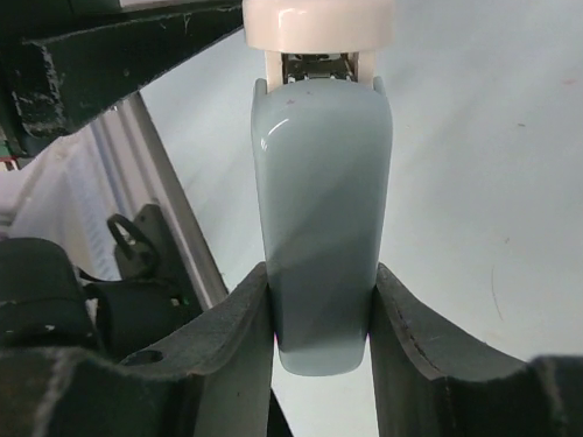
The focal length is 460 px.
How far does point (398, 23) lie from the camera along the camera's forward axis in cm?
26.5

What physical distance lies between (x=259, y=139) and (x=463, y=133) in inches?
6.64

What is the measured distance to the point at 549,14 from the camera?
20.7cm

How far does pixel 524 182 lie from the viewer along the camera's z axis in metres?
0.206

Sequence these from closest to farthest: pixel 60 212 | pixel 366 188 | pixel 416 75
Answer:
pixel 366 188
pixel 416 75
pixel 60 212

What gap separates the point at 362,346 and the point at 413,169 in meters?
0.142

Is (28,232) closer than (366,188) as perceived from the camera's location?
No

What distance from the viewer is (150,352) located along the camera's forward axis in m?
0.079

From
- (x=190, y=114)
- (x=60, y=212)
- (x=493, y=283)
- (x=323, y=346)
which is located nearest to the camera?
(x=323, y=346)

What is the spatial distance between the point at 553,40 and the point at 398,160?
9.5 centimetres

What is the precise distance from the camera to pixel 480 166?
22.1 cm

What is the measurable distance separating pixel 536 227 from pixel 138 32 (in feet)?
0.592

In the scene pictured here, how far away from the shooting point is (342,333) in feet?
0.405

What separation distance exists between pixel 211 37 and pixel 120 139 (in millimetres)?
333

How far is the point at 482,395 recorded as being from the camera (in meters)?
0.041

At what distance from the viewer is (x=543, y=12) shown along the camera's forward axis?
0.686 ft

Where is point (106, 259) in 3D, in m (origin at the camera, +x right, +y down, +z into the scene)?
(-0.180, 0.039, 0.453)

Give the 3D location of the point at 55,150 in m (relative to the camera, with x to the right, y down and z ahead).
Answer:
(-0.287, -0.083, 0.568)

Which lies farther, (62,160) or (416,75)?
(62,160)

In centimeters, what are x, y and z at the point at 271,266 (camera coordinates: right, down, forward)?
(-0.5, 1.1, 11.2)

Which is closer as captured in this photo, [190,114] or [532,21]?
[532,21]

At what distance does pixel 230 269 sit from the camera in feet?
1.102

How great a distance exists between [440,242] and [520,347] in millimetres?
63
